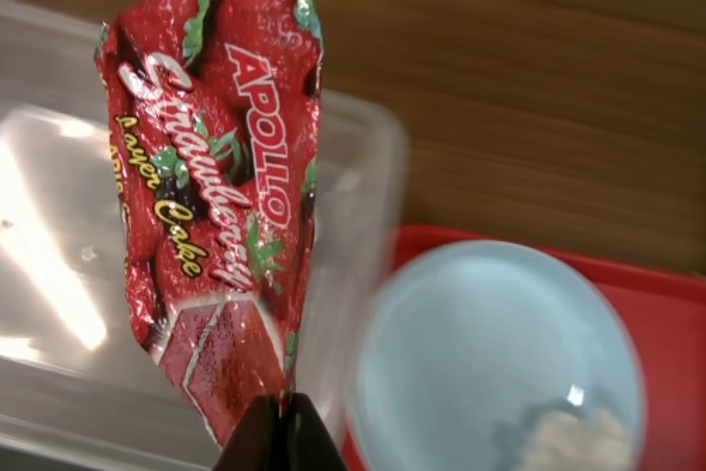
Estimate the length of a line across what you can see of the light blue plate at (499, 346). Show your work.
Physical size ≈ 17.6 cm
Edges: (358, 374), (639, 374)
Size in the image = 639 - 358 = 281 px
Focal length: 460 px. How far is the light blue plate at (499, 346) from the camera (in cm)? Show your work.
Depth = focal length × physical size / size in the image = 460 × 17.6 / 281 = 28.8 cm
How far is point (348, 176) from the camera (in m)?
0.32
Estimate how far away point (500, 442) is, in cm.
29.3
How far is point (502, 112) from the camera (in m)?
0.33
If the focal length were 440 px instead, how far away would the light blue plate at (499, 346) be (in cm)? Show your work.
Depth = focal length × physical size / size in the image = 440 × 17.6 / 281 = 27.6 cm
